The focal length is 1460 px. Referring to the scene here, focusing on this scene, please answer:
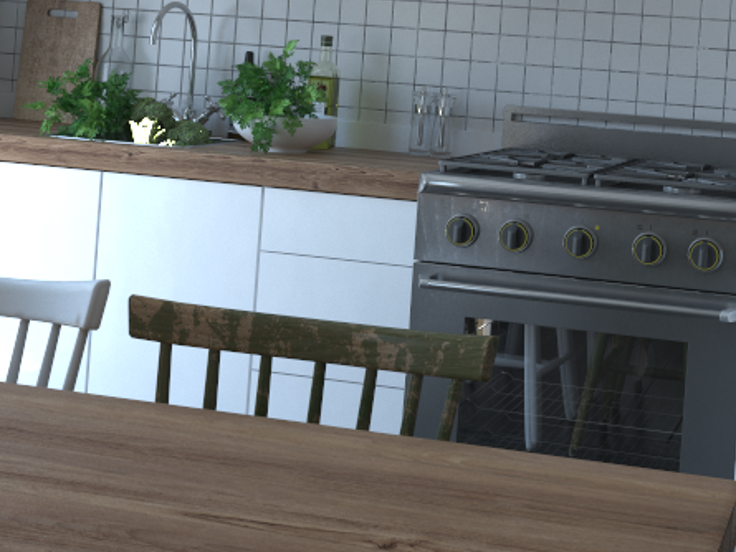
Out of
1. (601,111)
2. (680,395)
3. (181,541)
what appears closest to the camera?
(181,541)

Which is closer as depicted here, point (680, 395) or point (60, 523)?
point (60, 523)

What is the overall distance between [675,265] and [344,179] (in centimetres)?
78

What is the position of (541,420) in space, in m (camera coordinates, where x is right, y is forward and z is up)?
(0.35, 3.00, -0.29)

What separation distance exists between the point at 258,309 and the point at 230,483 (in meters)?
1.86

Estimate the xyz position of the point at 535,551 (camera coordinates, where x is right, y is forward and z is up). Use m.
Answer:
(0.15, 1.34, -0.24)

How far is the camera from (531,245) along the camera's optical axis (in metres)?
2.96

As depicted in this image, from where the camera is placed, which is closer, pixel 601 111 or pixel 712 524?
pixel 712 524

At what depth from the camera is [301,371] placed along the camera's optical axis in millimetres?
3337

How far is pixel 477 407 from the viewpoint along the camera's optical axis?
305cm

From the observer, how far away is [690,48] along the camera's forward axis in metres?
3.43

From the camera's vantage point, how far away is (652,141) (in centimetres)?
348

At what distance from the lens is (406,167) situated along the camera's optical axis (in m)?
3.27

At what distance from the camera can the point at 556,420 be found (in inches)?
118

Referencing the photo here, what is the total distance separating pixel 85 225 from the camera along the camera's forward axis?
348cm

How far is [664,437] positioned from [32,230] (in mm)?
1549

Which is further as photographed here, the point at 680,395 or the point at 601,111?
the point at 601,111

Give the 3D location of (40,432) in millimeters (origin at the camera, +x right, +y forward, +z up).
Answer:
(-344, 1657, -160)

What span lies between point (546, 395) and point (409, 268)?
0.44 m

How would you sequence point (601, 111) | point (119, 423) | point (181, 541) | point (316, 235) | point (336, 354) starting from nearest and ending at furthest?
point (181, 541)
point (119, 423)
point (336, 354)
point (316, 235)
point (601, 111)

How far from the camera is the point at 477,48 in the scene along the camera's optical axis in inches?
143

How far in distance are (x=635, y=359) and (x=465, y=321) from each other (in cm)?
36

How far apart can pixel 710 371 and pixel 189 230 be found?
123 cm
